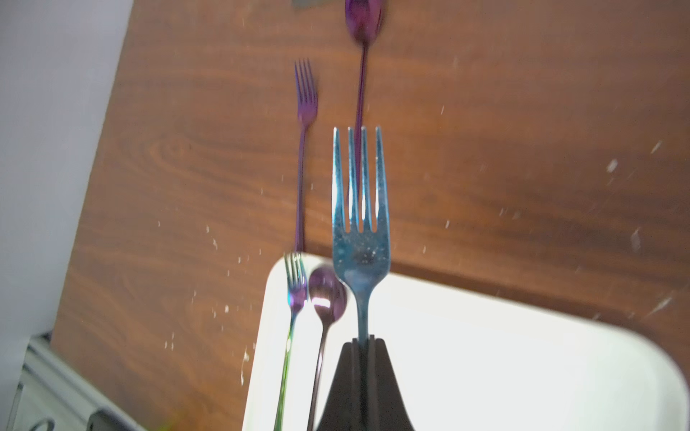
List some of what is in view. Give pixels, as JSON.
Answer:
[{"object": "blue fork", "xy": [362, 253]}]

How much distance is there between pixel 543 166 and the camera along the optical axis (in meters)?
0.181

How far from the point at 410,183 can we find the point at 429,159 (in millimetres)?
25

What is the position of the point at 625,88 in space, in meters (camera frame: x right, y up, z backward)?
(0.190, 0.084, -0.169)

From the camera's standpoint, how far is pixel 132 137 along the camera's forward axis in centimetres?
38.9

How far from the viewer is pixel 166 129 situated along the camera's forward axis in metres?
0.355

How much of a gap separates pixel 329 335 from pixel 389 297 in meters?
0.069

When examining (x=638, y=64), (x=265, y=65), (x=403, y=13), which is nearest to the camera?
(x=638, y=64)

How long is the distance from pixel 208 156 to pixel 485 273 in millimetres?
341

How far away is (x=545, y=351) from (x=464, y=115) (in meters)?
0.177

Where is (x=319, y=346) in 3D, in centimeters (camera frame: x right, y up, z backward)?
(-3.3, -11.5, -23.0)

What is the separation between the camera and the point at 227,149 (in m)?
0.303

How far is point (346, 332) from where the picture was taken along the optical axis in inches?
8.78

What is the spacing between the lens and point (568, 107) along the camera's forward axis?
17.9 cm

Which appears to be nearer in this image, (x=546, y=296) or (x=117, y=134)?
(x=546, y=296)

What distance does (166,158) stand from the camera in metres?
0.350

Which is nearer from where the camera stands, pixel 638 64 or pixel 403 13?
pixel 638 64

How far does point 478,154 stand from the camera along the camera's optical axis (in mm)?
197
